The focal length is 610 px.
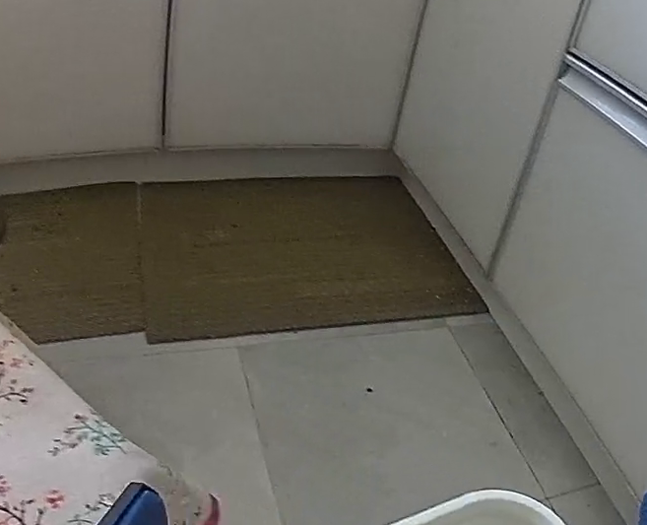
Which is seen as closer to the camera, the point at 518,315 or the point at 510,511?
the point at 510,511

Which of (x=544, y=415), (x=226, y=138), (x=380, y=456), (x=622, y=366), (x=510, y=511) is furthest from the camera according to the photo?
(x=226, y=138)

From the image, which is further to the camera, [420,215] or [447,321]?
[420,215]

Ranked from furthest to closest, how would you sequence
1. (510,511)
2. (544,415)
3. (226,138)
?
(226,138) → (544,415) → (510,511)

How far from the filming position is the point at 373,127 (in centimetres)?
105.1

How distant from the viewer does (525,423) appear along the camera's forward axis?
70.5 cm

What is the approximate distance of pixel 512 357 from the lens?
80.4 centimetres

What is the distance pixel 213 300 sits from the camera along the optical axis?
82.1 centimetres

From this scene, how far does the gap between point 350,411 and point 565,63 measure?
46.6 cm

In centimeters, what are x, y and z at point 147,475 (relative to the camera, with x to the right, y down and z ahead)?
(-10.3, 11.8, 32.2)

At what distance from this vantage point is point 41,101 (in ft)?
2.820

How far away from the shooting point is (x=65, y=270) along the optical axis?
832 mm

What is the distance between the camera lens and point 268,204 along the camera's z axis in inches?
40.45

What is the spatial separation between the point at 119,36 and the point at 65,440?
0.693m

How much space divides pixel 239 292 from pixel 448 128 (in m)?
0.386

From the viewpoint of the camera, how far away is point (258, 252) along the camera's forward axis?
920 millimetres

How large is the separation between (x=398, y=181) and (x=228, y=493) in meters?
0.725

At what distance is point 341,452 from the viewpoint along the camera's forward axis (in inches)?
25.39

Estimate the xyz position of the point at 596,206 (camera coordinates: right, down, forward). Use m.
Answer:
(0.276, -0.062, 0.577)

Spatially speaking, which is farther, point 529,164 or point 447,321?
point 447,321

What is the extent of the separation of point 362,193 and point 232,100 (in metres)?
0.296

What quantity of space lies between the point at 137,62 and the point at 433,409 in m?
0.662

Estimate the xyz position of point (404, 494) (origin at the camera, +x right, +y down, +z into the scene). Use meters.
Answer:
(0.082, 0.245, 0.607)
